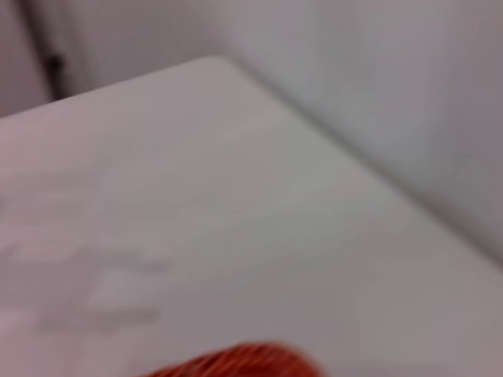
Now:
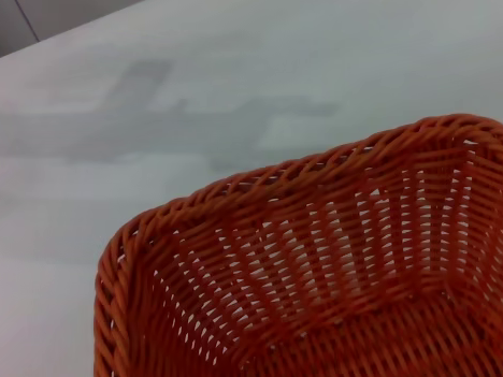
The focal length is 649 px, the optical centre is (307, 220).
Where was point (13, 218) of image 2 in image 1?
out of view
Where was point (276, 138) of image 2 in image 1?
[110, 295]
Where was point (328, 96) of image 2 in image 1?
[164, 250]
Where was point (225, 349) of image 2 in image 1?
out of view
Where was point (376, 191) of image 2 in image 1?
out of view
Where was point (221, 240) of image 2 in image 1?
out of view
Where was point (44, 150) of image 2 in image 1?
out of view
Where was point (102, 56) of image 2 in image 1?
out of view
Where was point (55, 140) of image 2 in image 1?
out of view
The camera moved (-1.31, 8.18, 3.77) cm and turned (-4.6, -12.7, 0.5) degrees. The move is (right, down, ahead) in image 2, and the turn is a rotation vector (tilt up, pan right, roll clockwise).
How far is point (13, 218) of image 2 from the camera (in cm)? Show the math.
Same point in image 1: out of view, so can't triangulate
Depth ≈ 51.3 cm
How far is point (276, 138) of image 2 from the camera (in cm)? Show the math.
Same point in image 1: (110, 295)
Lens distortion: small
Without the rotation = (110, 295) rotated by (4.6, 12.7, -0.5) degrees = (261, 241)
Disparity in y = 241 − 138 = 103 px
Pixels from centre = 241 − 220 = 21 px
Depth = (focal length × move down − pixels from centre × move ahead) ÷ disparity = (649 × 8.18 − 21 × 3.77) ÷ 103 = (5308.82 − 79.17) ÷ 103 = 5229.65 ÷ 103 = 50.8 cm
